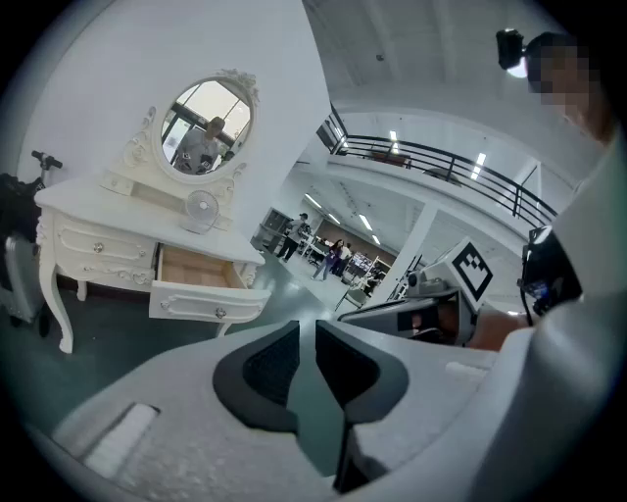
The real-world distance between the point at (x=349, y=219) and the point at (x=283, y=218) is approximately 2.32 m.
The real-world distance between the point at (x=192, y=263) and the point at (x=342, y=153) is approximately 4.09 m.
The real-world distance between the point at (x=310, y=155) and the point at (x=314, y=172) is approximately 0.57 m.
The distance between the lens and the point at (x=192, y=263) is 0.55 m.
